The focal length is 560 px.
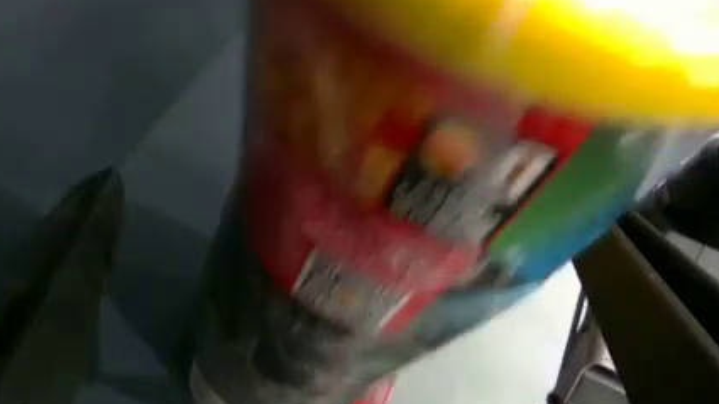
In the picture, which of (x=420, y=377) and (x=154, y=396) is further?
(x=420, y=377)

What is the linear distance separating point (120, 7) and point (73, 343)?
272 mm

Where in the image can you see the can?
(386, 222)

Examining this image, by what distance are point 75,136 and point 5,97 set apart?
4.1 centimetres

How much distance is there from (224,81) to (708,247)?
0.44m

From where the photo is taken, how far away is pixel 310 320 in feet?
0.35

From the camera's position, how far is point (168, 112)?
279 mm

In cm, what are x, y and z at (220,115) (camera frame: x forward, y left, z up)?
(28.8, 7.3, 4.5)

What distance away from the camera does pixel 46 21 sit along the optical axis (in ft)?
0.95

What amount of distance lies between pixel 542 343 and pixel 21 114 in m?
1.29

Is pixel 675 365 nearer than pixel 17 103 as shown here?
Yes

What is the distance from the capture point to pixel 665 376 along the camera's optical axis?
9.6cm

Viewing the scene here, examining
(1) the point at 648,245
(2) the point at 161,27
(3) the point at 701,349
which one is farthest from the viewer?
(2) the point at 161,27

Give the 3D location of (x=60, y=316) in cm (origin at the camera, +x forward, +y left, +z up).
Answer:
(8.7, 5.0, -1.9)

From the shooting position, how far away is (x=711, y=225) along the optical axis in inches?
19.79

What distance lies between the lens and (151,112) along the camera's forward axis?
0.28 metres

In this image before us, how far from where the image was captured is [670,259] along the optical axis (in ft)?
0.35

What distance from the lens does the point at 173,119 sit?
0.28 m
